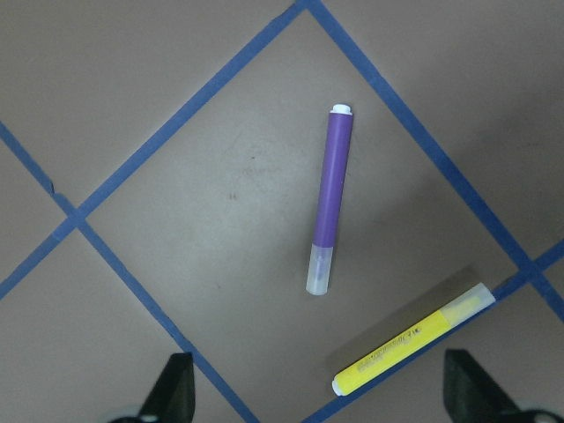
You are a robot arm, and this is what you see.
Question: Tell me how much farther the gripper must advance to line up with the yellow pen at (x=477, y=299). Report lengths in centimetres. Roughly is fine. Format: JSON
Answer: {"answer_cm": 12}

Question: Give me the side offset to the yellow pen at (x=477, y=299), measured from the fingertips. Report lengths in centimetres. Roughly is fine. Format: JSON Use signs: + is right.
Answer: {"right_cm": 12}

